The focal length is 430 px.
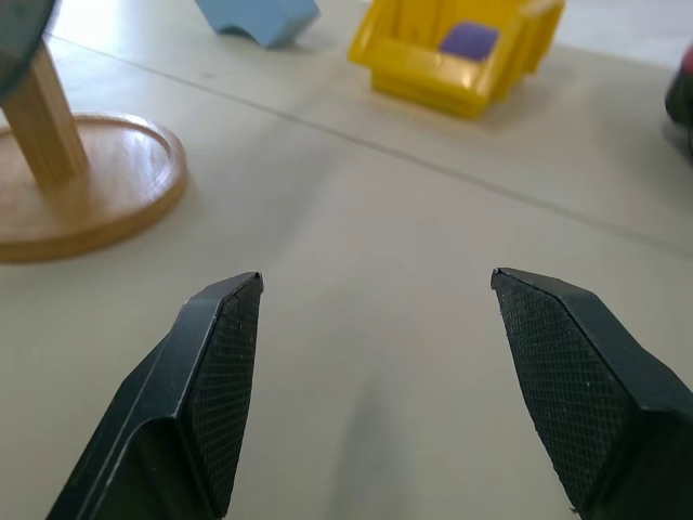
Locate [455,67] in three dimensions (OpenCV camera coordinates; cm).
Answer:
(8.6, -14.4, 31.9)

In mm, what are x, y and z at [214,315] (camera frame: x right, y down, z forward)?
(-21, 10, 72)

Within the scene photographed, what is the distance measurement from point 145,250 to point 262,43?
11.59 inches

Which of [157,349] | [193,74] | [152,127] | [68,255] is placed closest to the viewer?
[157,349]

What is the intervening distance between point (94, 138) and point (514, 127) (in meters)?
0.30

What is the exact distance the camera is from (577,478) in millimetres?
67

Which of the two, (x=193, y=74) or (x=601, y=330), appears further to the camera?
(x=193, y=74)

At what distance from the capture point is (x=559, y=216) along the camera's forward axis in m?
0.25

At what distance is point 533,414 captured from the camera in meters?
0.08

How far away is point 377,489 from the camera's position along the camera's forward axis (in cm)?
12.6

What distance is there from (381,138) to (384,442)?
0.23m

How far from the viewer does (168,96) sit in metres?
0.34

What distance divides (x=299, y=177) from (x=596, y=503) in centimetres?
22.5

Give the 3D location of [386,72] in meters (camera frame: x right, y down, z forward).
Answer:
(0.036, -0.149, 0.337)

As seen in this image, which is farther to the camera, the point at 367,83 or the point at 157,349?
the point at 367,83

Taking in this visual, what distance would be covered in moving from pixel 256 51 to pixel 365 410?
39.4 centimetres

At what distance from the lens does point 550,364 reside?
0.08 m

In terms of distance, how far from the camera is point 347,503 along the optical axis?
0.399 feet

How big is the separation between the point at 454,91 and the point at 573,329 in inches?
11.41

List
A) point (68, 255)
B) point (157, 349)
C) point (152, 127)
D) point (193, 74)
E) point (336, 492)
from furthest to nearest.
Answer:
point (193, 74) > point (152, 127) > point (68, 255) > point (336, 492) > point (157, 349)

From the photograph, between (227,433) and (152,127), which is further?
(152,127)

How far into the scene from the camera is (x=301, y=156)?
11.14 inches

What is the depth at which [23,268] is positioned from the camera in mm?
190
